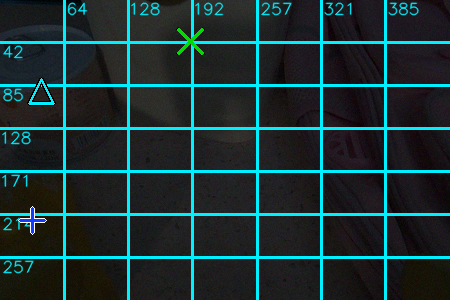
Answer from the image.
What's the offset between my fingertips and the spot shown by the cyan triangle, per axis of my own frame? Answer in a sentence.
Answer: The fingertips will meet the spot shown by the cyan triangle after a gripper-frame move of 0.110 metres left, 0.023 metres up and 0.103 metres forward.
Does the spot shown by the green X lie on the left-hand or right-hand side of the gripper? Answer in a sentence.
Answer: Relative to the gripper, the spot shown by the green X is on the left.
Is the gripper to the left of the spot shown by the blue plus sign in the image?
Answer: No
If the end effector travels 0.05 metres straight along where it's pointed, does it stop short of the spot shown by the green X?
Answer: Yes
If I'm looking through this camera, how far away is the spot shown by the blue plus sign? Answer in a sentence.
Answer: The spot shown by the blue plus sign sits 0.139 metres from the camera.
